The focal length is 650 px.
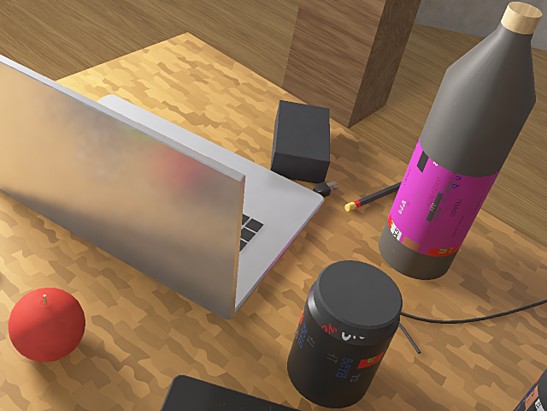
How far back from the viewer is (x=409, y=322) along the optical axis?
702 millimetres

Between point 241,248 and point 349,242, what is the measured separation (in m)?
0.138

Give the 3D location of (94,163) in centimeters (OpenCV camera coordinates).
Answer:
(-16.2, -3.8, 58.5)

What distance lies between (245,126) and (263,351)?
14.80 inches

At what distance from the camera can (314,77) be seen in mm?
2409

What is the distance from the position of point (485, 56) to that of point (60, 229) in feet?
1.547

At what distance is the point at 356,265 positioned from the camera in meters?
0.575

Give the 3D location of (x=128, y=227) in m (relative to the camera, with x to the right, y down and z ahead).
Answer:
(-0.142, 0.021, 0.634)

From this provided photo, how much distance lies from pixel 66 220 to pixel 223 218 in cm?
24.3

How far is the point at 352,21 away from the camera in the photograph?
219.9 cm

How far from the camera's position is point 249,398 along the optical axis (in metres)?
0.591

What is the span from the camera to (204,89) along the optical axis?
96.7 cm

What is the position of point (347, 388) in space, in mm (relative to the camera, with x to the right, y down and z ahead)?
(65, 162, 579)

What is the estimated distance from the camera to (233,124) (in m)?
0.914

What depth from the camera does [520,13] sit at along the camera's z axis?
571 millimetres

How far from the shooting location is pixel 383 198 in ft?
2.788
